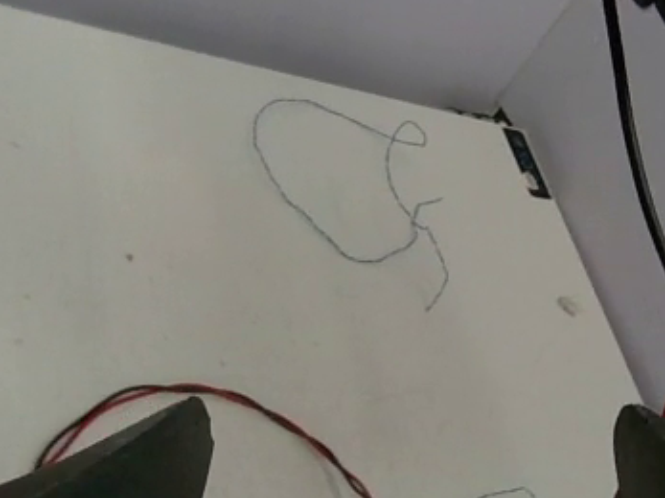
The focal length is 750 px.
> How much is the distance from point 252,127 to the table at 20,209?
0.231 m
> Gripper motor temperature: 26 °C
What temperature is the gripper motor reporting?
The gripper motor is reporting 26 °C.
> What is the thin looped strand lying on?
It is lying on a flat, whitish surface.
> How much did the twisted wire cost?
Can't tell from the photo.
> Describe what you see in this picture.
A pale flat surface holds a thin, dark, looped strand and a red and black twisted wire, with dark gripper tips at the lower edges and a black cable at the upper right.
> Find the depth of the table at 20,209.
0.573 m
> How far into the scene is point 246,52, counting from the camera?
0.840 m
